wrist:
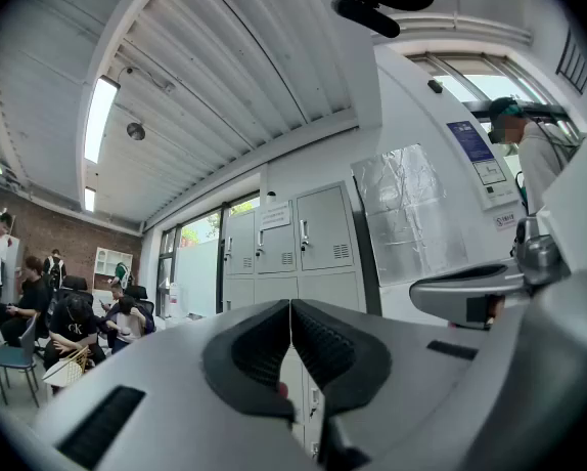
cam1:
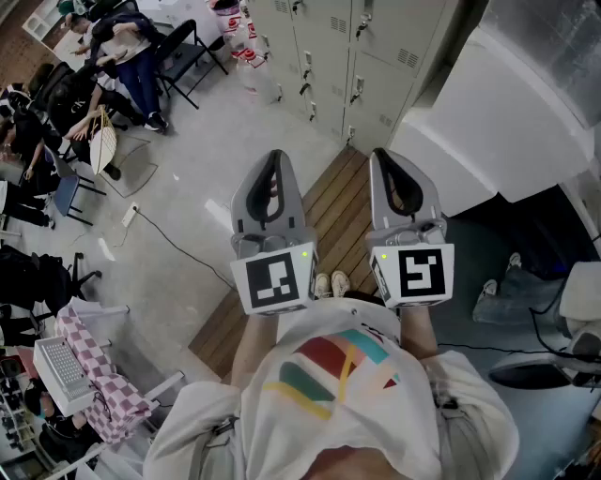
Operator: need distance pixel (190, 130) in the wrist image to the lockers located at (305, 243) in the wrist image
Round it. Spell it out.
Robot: one hundred seventy-five centimetres
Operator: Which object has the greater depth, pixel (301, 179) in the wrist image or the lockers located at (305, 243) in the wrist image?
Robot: pixel (301, 179) in the wrist image
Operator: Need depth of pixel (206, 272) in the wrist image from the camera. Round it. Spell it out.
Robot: two hundred thirty centimetres
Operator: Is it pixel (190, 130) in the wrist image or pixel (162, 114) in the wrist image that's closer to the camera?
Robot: pixel (162, 114) in the wrist image
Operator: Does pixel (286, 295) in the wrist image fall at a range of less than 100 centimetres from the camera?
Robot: yes
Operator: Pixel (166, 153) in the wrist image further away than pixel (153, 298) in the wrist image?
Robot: no
